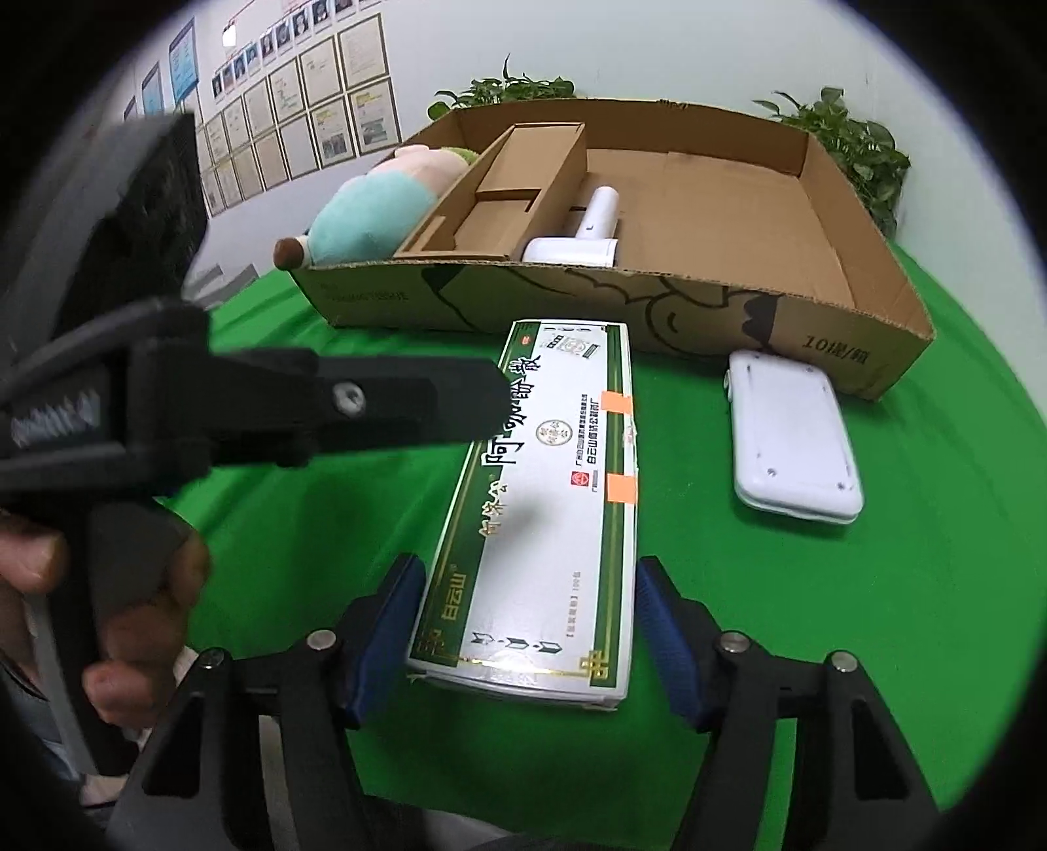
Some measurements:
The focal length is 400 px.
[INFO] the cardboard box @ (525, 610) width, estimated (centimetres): 5.9
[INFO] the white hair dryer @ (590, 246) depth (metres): 0.210
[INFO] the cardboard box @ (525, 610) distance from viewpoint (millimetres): 103
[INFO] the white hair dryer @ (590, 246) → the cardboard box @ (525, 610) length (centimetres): 19.8
